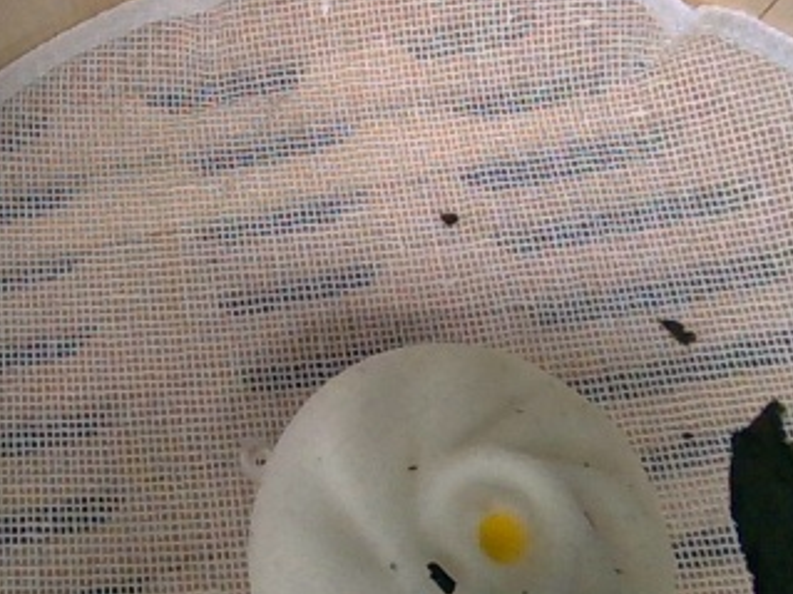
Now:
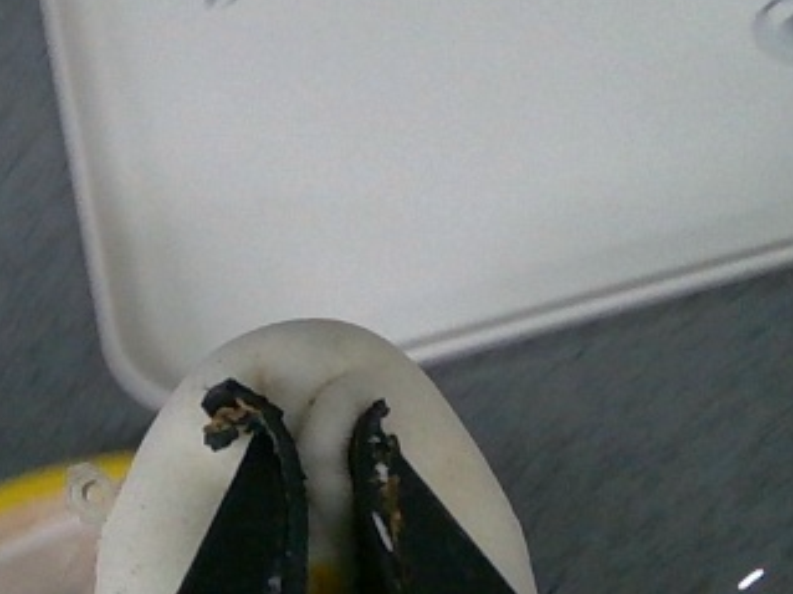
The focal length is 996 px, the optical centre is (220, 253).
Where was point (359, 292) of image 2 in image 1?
out of view
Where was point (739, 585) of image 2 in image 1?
out of view
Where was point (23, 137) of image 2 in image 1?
out of view
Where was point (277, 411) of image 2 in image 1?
on the gripper
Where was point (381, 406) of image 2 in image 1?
on the gripper
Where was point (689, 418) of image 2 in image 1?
out of view
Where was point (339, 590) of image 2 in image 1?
on the gripper
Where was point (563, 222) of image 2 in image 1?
out of view
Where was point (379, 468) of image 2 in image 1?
on the gripper
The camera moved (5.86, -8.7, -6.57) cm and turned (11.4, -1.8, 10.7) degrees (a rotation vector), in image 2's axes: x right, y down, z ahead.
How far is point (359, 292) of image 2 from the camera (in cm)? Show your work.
Match in image 1: out of view, so can't triangulate
Estimated depth ≈ 31.8 cm
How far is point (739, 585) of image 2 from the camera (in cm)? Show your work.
Match in image 1: out of view, so can't triangulate
Estimated depth ≈ 25.8 cm
